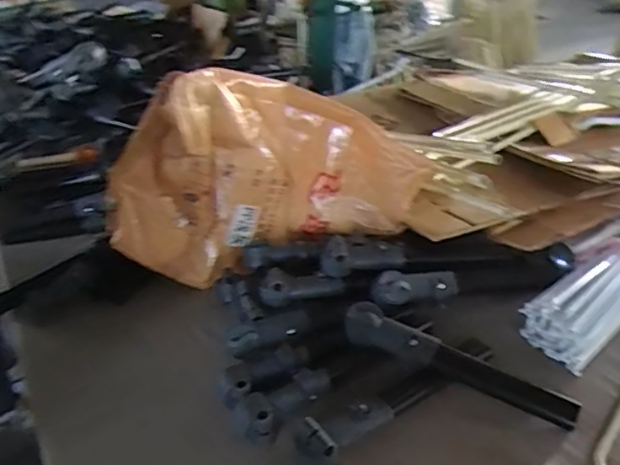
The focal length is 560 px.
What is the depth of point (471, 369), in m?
0.907
